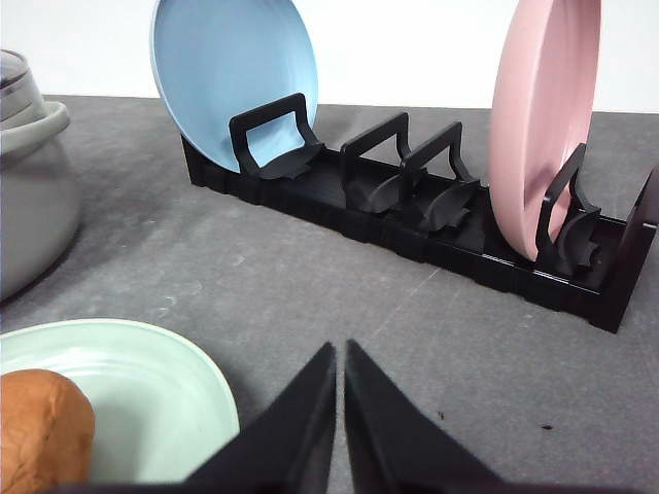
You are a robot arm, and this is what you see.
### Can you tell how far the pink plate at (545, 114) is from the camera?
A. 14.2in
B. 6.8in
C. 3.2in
A. 14.2in

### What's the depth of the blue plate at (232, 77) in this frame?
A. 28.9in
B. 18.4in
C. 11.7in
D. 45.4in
B. 18.4in

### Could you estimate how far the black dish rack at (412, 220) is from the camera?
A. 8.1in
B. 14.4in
B. 14.4in

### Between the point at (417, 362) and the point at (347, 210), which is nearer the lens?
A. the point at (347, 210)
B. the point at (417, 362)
B. the point at (417, 362)

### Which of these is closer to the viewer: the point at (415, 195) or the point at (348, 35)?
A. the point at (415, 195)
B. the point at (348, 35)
A. the point at (415, 195)

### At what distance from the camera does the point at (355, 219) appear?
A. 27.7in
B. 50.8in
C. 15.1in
C. 15.1in

